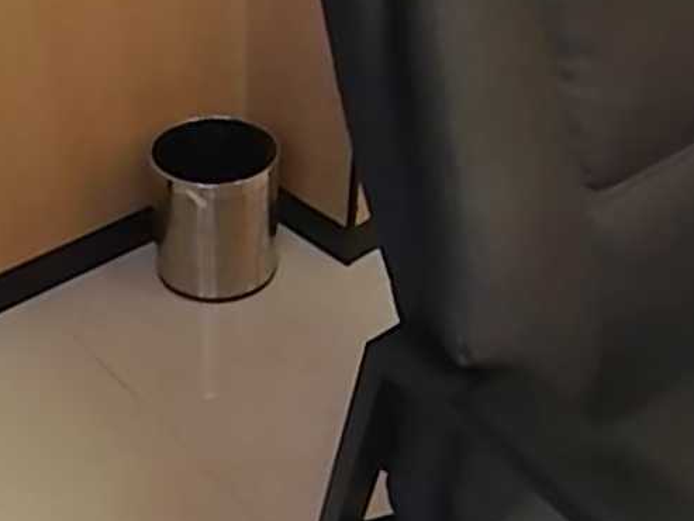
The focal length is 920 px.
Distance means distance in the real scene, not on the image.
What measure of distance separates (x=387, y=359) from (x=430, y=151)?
0.498ft

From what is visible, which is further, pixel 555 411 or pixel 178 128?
pixel 178 128

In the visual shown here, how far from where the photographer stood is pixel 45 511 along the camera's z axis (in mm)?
1360

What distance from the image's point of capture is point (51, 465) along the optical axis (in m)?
1.409

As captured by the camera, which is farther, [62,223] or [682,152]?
[62,223]

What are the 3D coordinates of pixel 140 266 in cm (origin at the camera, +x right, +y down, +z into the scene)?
(-40.1, 1.2, 174.7)

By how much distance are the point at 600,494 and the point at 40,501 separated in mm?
1077

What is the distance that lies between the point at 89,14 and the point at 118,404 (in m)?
0.662

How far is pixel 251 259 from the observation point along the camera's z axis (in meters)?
1.640

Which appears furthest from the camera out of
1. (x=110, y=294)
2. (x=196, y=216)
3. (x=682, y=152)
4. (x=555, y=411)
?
(x=110, y=294)

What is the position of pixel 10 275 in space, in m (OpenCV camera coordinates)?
(-0.599, 0.025, 1.571)

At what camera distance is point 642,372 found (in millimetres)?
907

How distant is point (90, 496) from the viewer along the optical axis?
137.6 cm

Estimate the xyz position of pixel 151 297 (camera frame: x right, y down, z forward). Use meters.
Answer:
(-0.385, 0.073, 1.779)

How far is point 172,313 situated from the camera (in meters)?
1.780

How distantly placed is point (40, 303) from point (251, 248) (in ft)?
1.277

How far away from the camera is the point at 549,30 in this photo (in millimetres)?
667

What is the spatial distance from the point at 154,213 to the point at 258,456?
54.6 centimetres

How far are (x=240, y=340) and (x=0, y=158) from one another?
0.566 m

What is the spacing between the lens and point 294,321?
1.715 metres

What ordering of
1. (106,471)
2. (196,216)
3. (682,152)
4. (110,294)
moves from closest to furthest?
(682,152) → (106,471) → (196,216) → (110,294)

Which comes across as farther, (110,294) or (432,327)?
(110,294)

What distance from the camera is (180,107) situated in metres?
1.647
